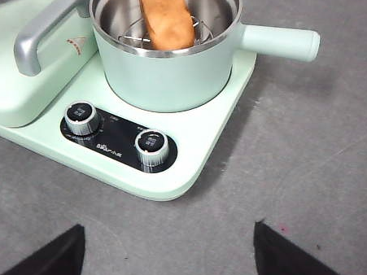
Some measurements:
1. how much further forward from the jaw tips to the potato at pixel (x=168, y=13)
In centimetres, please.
29.5 centimetres.
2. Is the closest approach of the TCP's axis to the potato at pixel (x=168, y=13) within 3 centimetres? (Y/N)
N.
